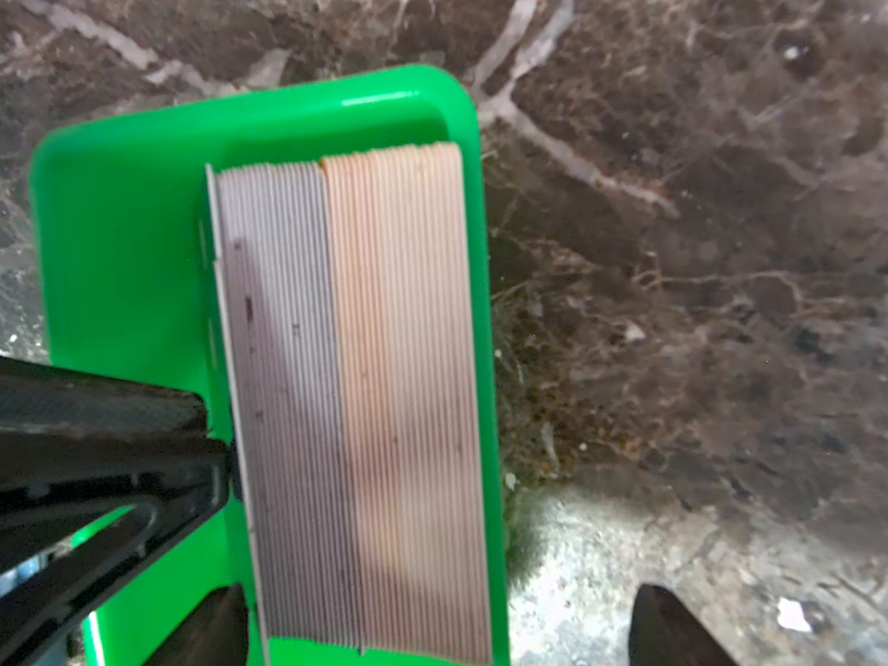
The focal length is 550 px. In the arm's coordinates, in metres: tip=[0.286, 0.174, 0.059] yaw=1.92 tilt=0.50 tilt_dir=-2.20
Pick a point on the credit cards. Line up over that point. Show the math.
Credit cards: at (351, 389)
Where the gripper would land: (434, 607)
Gap right in the image: about -0.016 m
Gap up in the image: about 0.036 m
Image right, in the arm's axes = (cos(yaw), sin(yaw)) = (cos(1.92), sin(1.92)) = (-0.342, 0.940)
Image up, in the arm's axes = (-sin(yaw), cos(yaw)) = (-0.940, -0.342)
Move = gap right * image right + gap up * image up = -0.016 * (-0.342, 0.940) + 0.036 * (-0.940, -0.342) = (-0.028, -0.027) m
New position = tip + move = (0.286, 0.174) + (-0.028, -0.027) = (0.258, 0.147) m
Length of the move = sqrt((-0.028)^2 + (-0.027)^2) = 0.039 m
Lined up before moving (within 0.02 m)? 0.039 >= 0.02, so no
